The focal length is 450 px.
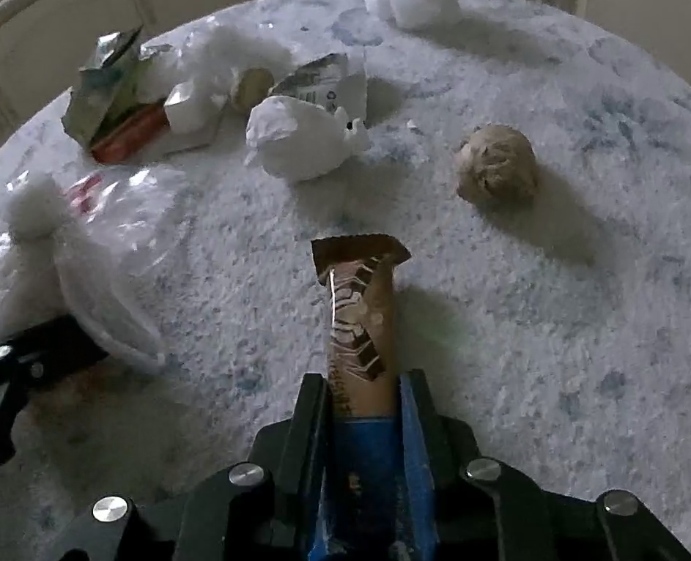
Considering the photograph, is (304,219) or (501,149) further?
(304,219)

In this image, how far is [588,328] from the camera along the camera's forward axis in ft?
0.42

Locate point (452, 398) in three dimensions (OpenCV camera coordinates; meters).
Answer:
(0.031, 0.034, 0.126)

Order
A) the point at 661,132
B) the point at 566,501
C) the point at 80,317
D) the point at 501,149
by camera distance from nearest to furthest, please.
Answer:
1. the point at 566,501
2. the point at 80,317
3. the point at 501,149
4. the point at 661,132

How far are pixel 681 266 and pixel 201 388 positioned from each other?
177mm

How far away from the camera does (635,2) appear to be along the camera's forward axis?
1.619ft

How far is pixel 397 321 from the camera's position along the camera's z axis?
145 millimetres

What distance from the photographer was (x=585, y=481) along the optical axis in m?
0.10

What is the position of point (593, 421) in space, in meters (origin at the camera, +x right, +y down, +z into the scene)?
(0.071, 0.041, 0.112)

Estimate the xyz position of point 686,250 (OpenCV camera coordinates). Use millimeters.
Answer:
(129, -11, 136)

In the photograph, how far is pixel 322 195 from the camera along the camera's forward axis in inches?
7.31

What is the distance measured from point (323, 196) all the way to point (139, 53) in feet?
0.60

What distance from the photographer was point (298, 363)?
14.3cm

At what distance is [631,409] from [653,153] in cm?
12.5

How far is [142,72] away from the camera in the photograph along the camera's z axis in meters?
0.24

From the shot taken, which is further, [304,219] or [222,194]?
[222,194]

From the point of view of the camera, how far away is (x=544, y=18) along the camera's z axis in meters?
0.26

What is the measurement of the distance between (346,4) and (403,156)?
0.686 feet

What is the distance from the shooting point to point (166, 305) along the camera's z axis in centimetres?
16.7

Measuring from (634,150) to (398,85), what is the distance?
12.7 cm

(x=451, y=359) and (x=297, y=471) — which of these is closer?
(x=297, y=471)

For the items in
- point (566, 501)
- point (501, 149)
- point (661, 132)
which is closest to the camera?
point (566, 501)

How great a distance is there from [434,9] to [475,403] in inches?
9.08
